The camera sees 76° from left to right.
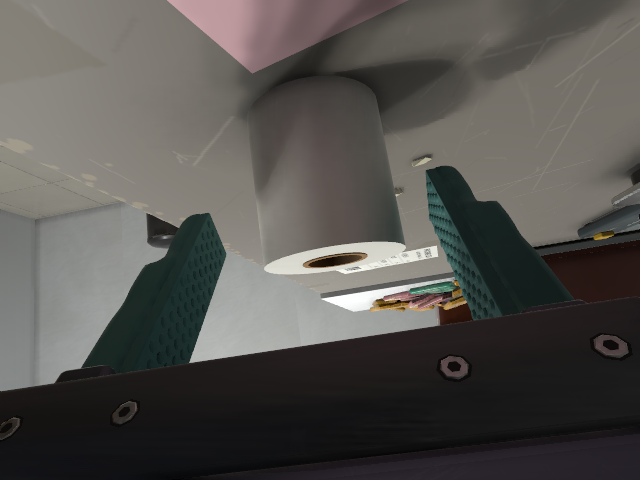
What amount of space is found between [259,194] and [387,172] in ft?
0.15

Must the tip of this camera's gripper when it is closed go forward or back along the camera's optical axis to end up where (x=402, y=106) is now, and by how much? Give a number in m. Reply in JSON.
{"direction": "forward", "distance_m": 0.021}

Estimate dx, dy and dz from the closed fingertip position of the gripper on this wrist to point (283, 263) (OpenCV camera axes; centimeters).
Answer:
(-1.3, 1.8, -0.5)

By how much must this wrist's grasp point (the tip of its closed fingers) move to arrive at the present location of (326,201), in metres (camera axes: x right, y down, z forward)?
(0.002, -0.003, -0.019)

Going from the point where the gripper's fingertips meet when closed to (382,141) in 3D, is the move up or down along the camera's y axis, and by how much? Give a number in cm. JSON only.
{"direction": "up", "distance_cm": 2.7}

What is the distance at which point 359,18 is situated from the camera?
12.0 cm

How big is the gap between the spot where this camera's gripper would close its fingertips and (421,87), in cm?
6.5

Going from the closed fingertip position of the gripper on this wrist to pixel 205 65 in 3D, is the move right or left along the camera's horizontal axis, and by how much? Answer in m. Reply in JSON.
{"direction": "left", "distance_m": 0.036}

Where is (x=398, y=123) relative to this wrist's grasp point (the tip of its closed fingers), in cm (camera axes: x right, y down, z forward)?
(3.6, -4.4, 3.5)

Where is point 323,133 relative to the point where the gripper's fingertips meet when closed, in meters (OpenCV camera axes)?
(0.001, -0.027, -0.014)

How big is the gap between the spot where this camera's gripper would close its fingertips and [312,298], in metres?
2.13

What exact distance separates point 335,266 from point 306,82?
0.239 ft

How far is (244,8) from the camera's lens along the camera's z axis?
0.11 meters

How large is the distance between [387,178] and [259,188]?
0.05m

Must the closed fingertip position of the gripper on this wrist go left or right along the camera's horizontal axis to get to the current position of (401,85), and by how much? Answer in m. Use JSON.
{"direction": "right", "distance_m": 0.032}

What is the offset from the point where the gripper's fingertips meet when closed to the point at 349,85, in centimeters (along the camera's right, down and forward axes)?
(1.1, -4.6, -0.6)

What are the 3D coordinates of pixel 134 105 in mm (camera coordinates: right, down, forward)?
(-66, -48, 145)

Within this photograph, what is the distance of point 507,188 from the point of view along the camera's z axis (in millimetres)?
318

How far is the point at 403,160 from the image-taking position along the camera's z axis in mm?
232

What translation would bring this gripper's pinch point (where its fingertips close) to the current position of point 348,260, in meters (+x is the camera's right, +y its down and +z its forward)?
(0.012, 0.018, 0.012)
